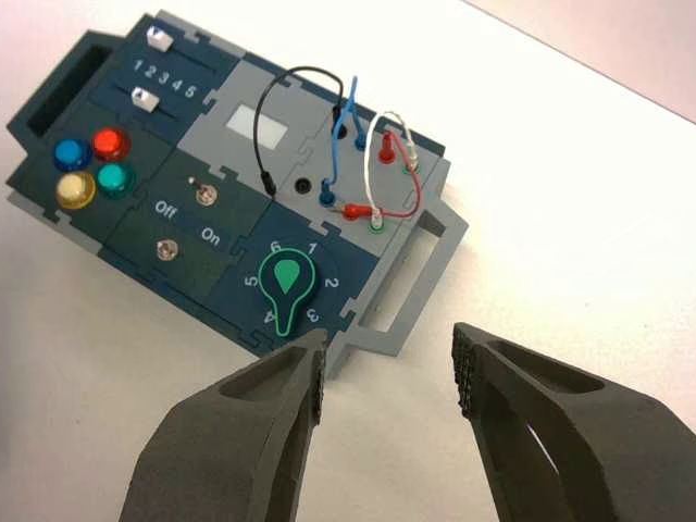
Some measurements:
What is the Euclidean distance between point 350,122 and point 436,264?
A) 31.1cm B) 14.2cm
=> B
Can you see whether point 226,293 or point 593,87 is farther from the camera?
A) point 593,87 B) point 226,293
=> A
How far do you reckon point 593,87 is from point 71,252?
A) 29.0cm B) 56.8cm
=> B
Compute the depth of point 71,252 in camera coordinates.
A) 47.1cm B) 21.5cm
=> A
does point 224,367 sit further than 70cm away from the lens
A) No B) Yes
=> A
